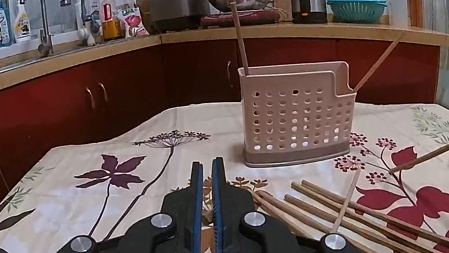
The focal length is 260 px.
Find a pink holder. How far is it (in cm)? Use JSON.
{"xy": [295, 116], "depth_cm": 36.4}
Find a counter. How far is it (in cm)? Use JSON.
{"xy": [130, 47], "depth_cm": 95.8}
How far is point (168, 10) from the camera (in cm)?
117.8
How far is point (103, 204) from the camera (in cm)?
33.3
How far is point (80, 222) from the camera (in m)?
0.295
